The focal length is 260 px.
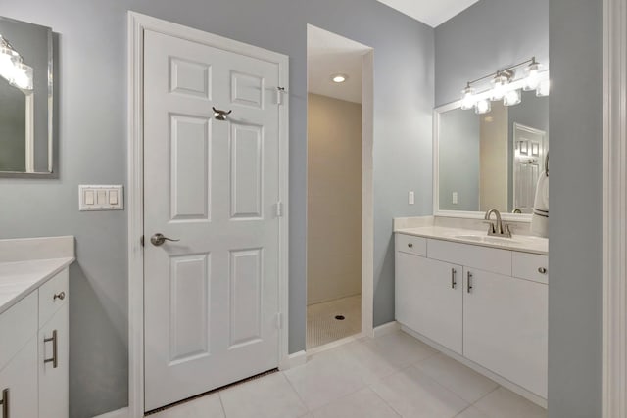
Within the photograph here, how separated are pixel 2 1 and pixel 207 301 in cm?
164

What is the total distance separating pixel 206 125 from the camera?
1.50 m

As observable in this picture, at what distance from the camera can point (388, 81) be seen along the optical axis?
7.39 feet

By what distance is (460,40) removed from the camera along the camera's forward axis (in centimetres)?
231

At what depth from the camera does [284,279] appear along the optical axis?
1763mm

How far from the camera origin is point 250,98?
5.33ft

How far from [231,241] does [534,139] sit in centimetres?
223

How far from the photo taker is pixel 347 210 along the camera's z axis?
10.8 ft

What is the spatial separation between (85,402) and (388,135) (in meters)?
2.54

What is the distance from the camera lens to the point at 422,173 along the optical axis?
2.48 m

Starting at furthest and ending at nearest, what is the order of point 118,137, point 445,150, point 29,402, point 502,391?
point 445,150
point 502,391
point 118,137
point 29,402

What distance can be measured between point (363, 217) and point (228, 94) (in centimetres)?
139

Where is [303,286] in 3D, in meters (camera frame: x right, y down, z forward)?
(-0.07, 0.54, 1.86)

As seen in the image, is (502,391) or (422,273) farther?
(422,273)

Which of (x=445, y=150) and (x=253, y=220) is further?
(x=445, y=150)

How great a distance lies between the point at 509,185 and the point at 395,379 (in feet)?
5.44

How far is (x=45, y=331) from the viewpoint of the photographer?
3.26ft

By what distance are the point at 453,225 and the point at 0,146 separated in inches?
115

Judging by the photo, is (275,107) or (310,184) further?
(310,184)

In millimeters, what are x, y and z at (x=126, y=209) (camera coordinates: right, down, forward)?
(-943, 5, 1339)

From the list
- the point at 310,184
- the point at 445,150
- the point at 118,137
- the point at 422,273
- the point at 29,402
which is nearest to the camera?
the point at 29,402

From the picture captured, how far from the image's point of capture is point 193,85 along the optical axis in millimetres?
1463

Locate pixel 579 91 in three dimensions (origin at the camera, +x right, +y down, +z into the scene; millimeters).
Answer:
(758, -335, 754)
